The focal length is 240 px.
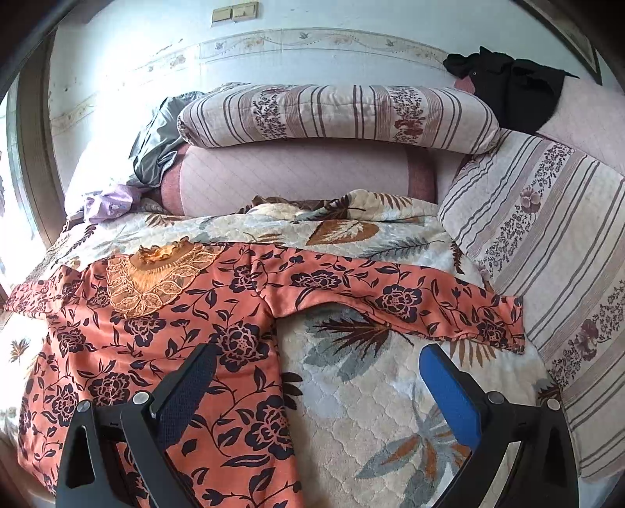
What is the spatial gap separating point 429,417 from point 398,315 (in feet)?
0.495

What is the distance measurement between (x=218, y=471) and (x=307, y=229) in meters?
0.470

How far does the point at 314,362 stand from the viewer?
0.282 m

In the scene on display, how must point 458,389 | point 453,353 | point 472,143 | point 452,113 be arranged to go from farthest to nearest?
1. point 472,143
2. point 452,113
3. point 453,353
4. point 458,389

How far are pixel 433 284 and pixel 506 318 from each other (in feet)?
0.524

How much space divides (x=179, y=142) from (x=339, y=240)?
0.603m

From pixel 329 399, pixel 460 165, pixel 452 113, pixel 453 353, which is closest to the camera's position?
pixel 329 399

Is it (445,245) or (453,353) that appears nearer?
(453,353)

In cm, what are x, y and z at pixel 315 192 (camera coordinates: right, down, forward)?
(0.3, -21.5, 58.2)

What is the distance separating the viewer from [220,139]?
1.621 feet

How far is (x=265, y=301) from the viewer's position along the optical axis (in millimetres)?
324

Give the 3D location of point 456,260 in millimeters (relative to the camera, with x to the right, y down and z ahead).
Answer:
(298, -36, 439)

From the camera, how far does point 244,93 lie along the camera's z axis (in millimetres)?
399

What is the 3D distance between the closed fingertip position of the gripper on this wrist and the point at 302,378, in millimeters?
160

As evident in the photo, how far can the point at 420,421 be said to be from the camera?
0.707 ft

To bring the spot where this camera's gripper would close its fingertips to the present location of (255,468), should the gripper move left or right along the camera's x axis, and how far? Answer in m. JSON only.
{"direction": "left", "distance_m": 0.058}

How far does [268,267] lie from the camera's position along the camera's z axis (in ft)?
1.324

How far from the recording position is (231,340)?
0.946 feet

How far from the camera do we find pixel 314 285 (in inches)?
14.56

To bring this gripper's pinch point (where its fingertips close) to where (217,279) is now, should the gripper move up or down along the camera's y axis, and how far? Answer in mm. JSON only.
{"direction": "up", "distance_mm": 32}

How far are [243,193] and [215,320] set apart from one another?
1.272ft

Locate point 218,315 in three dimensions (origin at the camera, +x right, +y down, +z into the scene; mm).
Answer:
(-139, 56, 325)

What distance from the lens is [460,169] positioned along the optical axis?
0.514m

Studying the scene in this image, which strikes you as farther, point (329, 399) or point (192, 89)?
point (192, 89)

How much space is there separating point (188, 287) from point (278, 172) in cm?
36.6

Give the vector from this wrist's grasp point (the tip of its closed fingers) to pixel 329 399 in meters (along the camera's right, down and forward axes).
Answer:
(0.016, 0.101, 0.116)
